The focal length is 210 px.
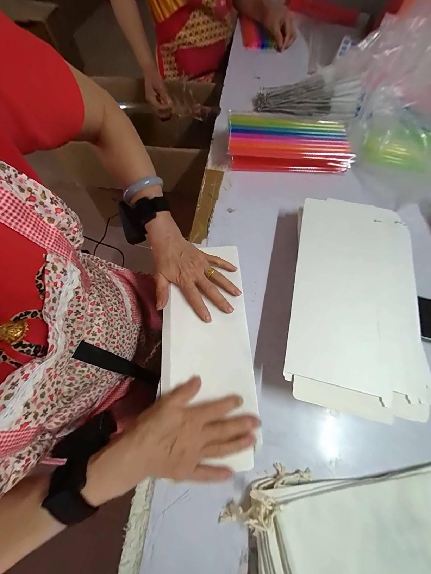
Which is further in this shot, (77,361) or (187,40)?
(187,40)

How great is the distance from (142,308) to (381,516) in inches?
18.54

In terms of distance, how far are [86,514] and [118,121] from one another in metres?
0.48

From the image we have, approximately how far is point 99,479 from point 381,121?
0.80 metres

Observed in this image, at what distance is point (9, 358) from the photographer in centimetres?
17.8

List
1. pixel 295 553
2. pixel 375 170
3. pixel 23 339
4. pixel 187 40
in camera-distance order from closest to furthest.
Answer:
pixel 23 339 < pixel 295 553 < pixel 375 170 < pixel 187 40

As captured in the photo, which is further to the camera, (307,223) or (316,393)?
(307,223)

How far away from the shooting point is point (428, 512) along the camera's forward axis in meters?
0.25

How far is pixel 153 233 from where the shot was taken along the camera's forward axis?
0.34 meters

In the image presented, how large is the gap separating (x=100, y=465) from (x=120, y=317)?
0.20 meters

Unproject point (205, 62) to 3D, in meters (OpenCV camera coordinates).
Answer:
(-0.034, -0.783, 0.724)

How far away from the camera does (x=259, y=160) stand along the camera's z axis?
0.46 meters

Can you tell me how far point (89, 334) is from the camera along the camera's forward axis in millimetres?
313

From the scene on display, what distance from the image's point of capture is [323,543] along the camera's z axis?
0.23 metres

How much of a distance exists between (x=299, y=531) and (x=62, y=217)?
42.7cm

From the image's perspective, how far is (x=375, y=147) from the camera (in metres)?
0.50

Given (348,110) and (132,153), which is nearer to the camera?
(132,153)

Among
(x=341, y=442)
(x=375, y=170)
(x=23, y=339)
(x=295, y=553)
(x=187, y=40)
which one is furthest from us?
(x=187, y=40)

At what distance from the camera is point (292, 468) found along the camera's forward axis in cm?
27.3

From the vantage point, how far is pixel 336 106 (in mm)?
521

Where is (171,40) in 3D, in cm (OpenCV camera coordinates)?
(-14.7, -82.0, 69.1)

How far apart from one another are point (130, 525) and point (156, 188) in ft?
1.48

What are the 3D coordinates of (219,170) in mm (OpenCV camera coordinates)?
(10, -265, 471)
